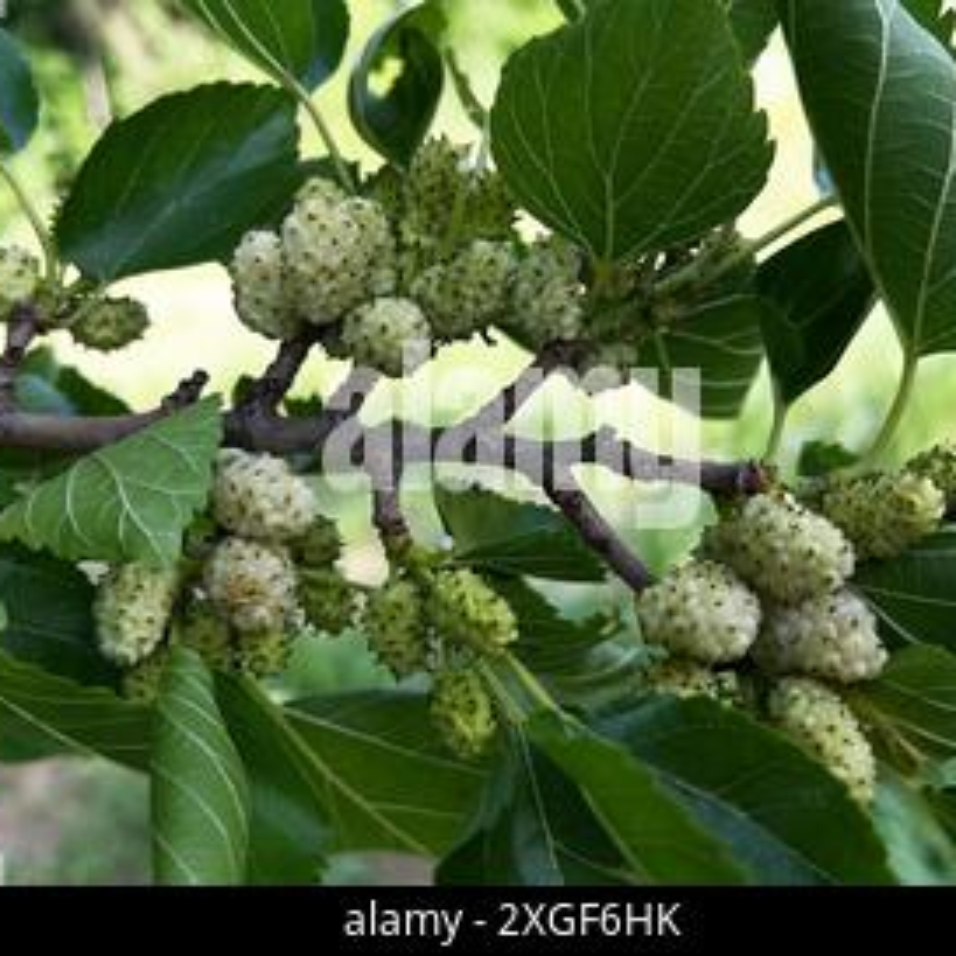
**How wide does the cluster of mulberries seen at <232, 583> measure, in centimeters? A rough figure will do.**
Looks like 3 centimetres.

**How far do you reckon the cluster of mulberries seen at <232, 583> is from the unripe mulberry fruit seen at <782, 548>, in centimeters? A rough figure will do.**
It comes to 7 centimetres.

**Compute the depth of the unripe mulberry fruit seen at <782, 548> in camera coordinates. I need it in centimeters. A rough figure will do.**
44 centimetres or so.

**how long the unripe mulberry fruit seen at <782, 548> in real life
I need it in centimeters. A rough figure will do.**
Roughly 2 centimetres.

**Quick check: the unripe mulberry fruit seen at <782, 548> wider than 2.6 centimetres? Write 1 for yes and 0 for no.**
0

